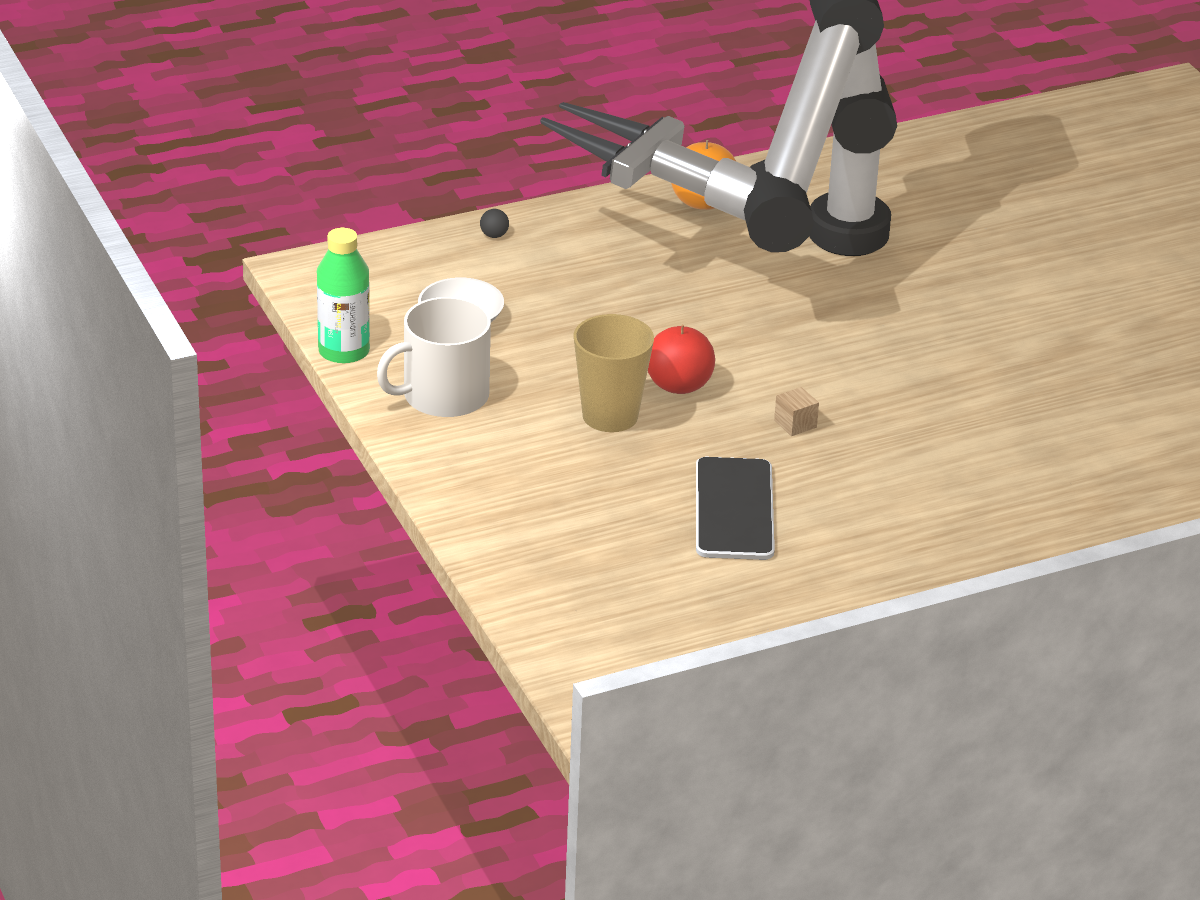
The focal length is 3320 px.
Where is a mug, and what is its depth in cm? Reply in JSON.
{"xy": [443, 357], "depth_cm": 332.7}
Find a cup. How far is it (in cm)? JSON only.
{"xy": [612, 369], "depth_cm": 330.0}
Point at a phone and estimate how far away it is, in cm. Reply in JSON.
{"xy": [734, 508], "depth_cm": 324.9}
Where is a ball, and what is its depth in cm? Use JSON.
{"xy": [494, 223], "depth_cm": 362.2}
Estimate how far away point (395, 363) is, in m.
3.44
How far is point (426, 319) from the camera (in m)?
3.39
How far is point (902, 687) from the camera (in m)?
3.02
